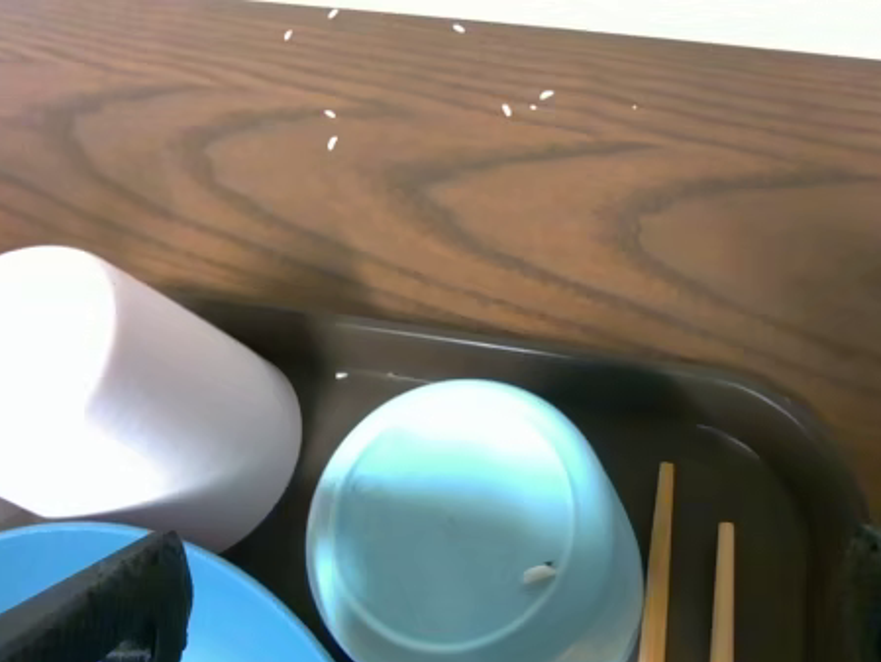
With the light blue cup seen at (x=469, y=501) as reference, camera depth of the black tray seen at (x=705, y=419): farther.
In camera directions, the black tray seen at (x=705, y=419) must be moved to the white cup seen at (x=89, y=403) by 155 millimetres left, 10 millimetres up and 57 millimetres back.
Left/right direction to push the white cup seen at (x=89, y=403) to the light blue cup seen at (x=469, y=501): right.
